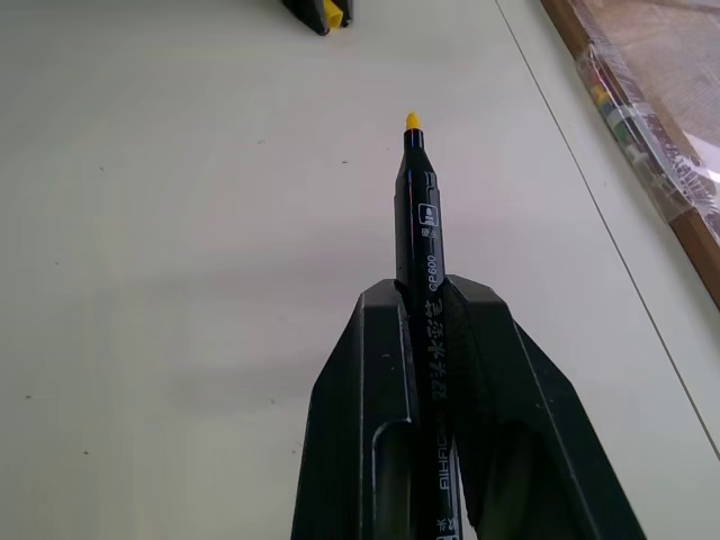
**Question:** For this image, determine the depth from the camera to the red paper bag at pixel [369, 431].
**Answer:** No red paper bag in view.

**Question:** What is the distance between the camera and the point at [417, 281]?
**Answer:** 3.7 in.

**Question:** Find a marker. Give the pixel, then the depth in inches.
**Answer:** [423, 243], 3.8 in

